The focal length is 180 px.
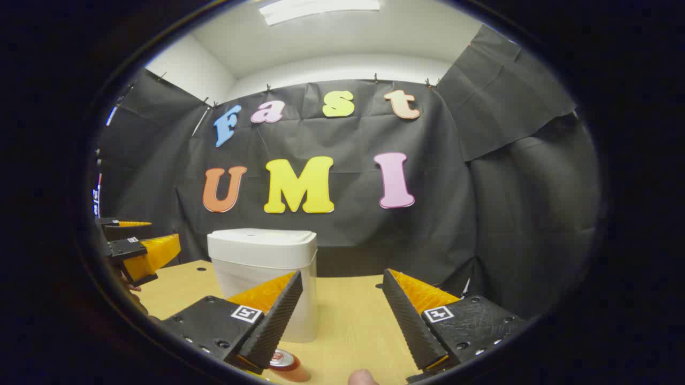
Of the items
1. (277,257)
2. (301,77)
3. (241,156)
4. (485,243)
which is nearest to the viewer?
(277,257)

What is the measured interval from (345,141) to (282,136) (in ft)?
1.15

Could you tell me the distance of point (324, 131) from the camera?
83.9 cm

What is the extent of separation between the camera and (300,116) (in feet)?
2.81

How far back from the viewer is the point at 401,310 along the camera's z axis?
0.09 metres

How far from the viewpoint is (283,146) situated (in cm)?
82.2

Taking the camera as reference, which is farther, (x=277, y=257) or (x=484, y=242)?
(x=484, y=242)

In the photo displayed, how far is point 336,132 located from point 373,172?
12.61 inches

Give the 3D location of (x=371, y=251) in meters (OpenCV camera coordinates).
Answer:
(0.118, 0.272, 0.738)

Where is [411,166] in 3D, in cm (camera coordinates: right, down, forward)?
(31.4, -17.8, 75.8)

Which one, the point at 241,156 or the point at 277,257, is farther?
the point at 241,156

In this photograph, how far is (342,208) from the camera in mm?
776

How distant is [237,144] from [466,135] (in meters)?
1.28

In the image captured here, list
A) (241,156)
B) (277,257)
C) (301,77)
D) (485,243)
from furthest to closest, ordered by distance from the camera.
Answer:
(301,77), (241,156), (485,243), (277,257)

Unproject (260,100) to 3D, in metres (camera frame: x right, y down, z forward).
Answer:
(-0.589, -0.773, 0.890)

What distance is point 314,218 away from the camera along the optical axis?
77.4cm

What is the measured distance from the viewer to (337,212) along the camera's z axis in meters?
0.77

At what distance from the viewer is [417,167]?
0.75 m

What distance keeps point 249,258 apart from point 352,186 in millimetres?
622

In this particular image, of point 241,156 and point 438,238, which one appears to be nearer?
point 438,238

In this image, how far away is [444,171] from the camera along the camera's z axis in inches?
28.92

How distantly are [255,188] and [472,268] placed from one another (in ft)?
4.15

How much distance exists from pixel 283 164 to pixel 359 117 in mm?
505
